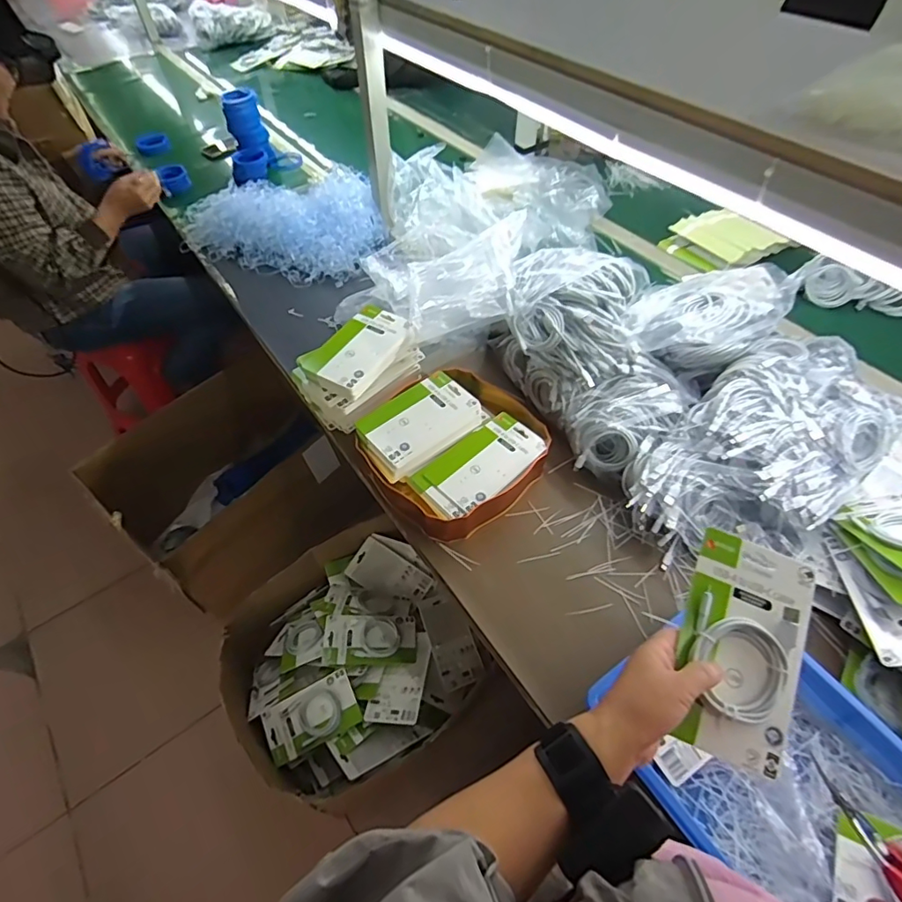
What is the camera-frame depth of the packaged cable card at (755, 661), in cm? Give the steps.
Edge pixels: (764, 546), (717, 759)
Physical size across the view ≈ 18.4 cm
Apparent size = sqrt((764 - 717)^2 + (759 - 546)^2) = 218 px
Focal length ≈ 500 px
Distance from the camera = focal length * physical size / apparent size = 500 * 18.4 / 218 = 42.2 cm
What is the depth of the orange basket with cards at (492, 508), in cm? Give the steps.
Edge pixels: (385, 506), (525, 406)
Physical size across the view ≈ 27.6 cm
Apparent size = sqrt((525 - 385)^2 + (506 - 406)^2) = 172 px
Distance from the camera = focal length * physical size / apparent size = 500 * 27.6 / 172 = 80.2 cm
